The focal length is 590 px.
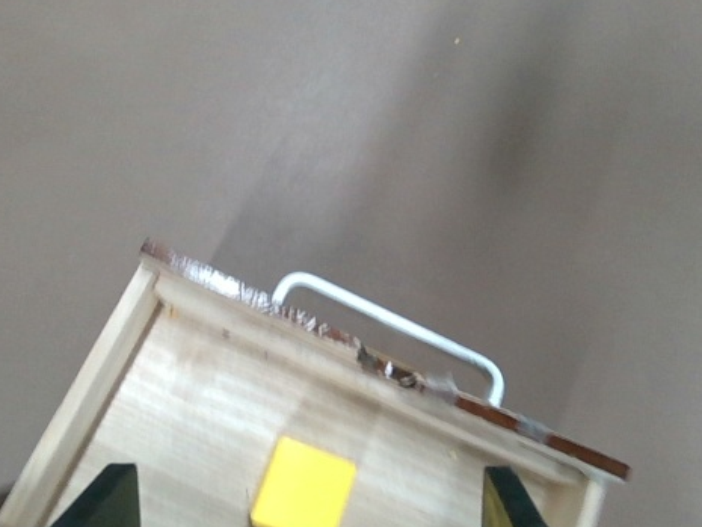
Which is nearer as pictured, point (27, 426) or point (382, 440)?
point (382, 440)

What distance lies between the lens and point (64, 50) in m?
0.544

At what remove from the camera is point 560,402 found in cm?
54.7

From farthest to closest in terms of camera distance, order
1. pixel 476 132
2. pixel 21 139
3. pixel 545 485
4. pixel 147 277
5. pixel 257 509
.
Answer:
pixel 476 132, pixel 21 139, pixel 545 485, pixel 147 277, pixel 257 509

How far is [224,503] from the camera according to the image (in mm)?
371

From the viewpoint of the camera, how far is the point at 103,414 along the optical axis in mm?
372

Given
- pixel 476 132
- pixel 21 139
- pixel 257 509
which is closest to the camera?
pixel 257 509

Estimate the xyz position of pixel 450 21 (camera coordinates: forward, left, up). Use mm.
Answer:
(615, -104, 252)

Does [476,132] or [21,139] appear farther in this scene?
[476,132]

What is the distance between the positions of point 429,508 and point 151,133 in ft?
1.310

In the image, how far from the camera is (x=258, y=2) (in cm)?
58.6

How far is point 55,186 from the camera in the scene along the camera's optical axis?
516mm

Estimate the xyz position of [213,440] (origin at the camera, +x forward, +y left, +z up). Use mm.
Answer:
(381, 90, -116)

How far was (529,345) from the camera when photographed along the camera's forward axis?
0.554 m

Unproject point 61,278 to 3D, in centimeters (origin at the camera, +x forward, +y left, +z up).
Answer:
(50.0, 25.0, -1.3)

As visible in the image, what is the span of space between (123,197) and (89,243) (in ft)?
0.166

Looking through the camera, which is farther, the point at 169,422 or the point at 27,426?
the point at 27,426

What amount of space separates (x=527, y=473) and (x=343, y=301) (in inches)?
8.48

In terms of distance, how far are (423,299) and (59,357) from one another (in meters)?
0.321

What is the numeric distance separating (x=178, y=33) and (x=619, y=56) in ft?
1.523

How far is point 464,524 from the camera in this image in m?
0.396

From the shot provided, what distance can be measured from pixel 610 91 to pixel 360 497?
1.632 feet

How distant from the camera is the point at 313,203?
55.0cm
